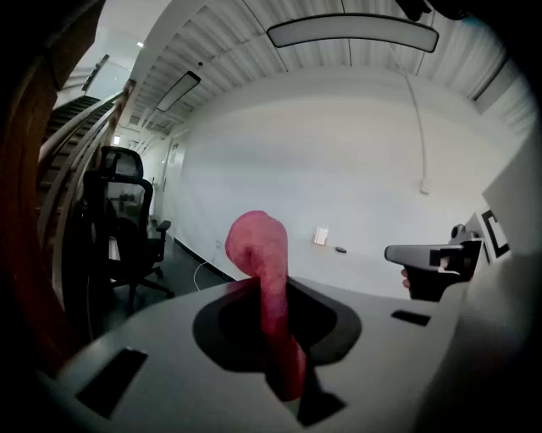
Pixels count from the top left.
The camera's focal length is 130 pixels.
Operator: Which one's nearer, the spot at (219, 254) or the spot at (304, 231)?
Robot: The spot at (219, 254) and the spot at (304, 231) differ in depth, and the closer of them is the spot at (304, 231).
Operator: Range to the spot at (212, 221) in feet?
Robot: The spot at (212, 221) has a depth from the camera of 4.6 ft.
Operator: I need the actual distance from the spot at (304, 231) to the spot at (219, 254), not the on-screen one. [feet]
Robot: From the spot at (304, 231) to the spot at (219, 254) it is 3.2 ft.
Operator: Give the 3D distance separating the spot at (245, 248) and the spot at (166, 144). [feet]
Robot: The straight-line distance between the spot at (245, 248) and the spot at (166, 144) is 12.5 ft.
Operator: Camera-to-spot at (245, 248) range in feet?
Robot: From the lens, the spot at (245, 248) is about 0.3 ft away.
Operator: how far away is the spot at (182, 117) from the camera in this shot
[feet]
Robot: The distance from the camera to the spot at (182, 117) comes out to 6.2 ft.
